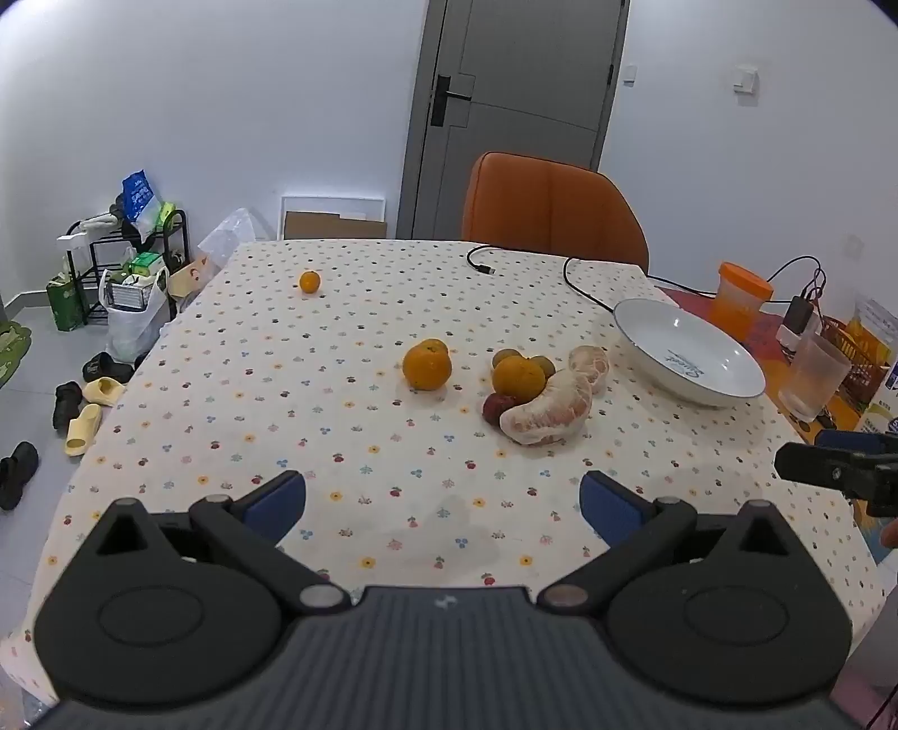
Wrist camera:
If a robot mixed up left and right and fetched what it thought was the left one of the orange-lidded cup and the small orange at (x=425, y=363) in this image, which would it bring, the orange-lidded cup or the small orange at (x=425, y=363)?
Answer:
the orange-lidded cup
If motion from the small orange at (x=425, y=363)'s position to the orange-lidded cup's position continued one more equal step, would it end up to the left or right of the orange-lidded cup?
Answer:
right
